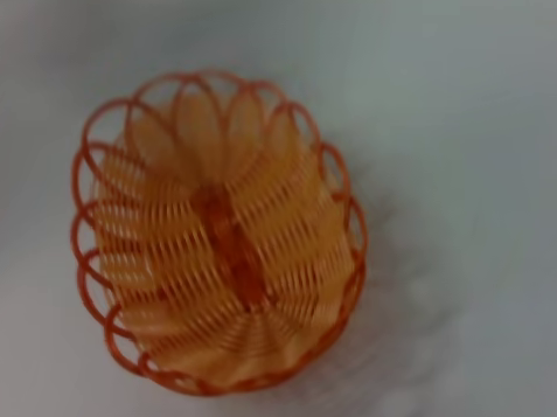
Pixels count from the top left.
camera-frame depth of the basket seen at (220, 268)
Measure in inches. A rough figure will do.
Estimated at 14in.
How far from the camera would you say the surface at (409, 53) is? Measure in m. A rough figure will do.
I'd say 0.40m.
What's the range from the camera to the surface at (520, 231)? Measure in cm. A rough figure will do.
It's 33cm away.
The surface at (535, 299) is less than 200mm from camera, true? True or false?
false
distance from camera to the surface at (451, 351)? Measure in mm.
Around 309mm.
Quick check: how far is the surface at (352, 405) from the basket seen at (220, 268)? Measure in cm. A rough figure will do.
9cm or so.
